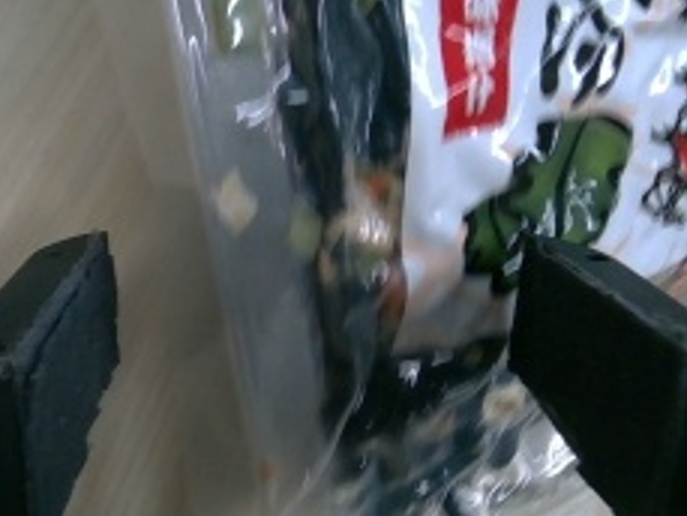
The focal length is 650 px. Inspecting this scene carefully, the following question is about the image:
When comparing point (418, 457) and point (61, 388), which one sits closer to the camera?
point (61, 388)

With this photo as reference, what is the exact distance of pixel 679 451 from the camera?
2.90 inches

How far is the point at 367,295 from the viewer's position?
117 millimetres

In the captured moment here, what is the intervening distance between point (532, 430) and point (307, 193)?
0.060m

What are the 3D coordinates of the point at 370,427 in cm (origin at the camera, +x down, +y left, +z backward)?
(3.1, -0.4, -12.2)

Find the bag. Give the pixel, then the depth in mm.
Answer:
(523, 103), 109 mm

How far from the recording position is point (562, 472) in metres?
0.136

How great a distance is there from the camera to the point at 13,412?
0.203 ft

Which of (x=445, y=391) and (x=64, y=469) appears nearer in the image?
(x=64, y=469)

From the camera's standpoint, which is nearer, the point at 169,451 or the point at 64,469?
the point at 64,469

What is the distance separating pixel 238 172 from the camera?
0.304 feet

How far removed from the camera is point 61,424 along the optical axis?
0.072 metres

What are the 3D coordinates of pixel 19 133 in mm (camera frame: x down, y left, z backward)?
(-25, 65, -122)

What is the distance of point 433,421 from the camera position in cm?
12.3

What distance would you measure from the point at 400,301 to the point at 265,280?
0.031 m

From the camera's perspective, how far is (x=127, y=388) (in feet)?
0.386
